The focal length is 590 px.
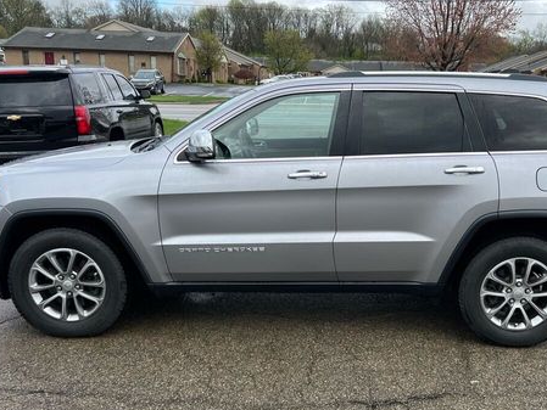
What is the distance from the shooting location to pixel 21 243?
424 cm

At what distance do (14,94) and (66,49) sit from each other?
66700 millimetres

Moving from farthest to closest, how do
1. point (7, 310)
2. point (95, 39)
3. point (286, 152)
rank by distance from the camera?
1. point (95, 39)
2. point (7, 310)
3. point (286, 152)

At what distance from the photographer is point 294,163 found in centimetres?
385

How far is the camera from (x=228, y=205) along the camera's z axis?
12.7ft

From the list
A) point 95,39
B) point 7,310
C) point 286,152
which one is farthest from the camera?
point 95,39

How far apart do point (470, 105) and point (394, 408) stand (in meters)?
2.01

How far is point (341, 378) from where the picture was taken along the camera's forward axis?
353cm

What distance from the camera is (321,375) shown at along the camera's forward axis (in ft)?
11.8

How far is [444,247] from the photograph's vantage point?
376cm

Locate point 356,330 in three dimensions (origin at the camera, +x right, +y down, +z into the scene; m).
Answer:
(0.60, 0.91, 4.25)

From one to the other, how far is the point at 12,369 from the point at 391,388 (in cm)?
234

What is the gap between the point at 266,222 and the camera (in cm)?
386

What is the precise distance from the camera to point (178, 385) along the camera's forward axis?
3524mm

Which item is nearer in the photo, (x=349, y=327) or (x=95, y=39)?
(x=349, y=327)

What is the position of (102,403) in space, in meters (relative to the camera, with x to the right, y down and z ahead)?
(-0.94, 1.10, 3.33)

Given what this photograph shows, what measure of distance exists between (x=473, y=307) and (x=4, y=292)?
3.23 meters

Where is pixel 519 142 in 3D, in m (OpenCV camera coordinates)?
(1.60, -0.41, 3.77)

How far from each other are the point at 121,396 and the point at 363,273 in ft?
5.46

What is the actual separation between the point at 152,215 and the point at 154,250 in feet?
0.75

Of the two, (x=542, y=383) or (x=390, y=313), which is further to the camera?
(x=390, y=313)

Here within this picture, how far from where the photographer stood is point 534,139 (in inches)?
148
